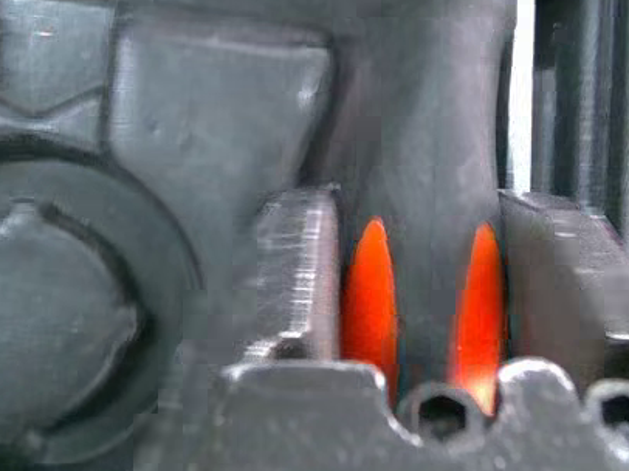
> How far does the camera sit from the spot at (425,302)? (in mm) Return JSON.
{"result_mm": 87}
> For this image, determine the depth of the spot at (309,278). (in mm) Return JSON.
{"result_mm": 70}
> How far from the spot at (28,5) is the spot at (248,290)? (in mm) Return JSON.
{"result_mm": 64}
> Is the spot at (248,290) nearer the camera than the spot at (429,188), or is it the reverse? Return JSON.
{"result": "spot at (248,290)"}
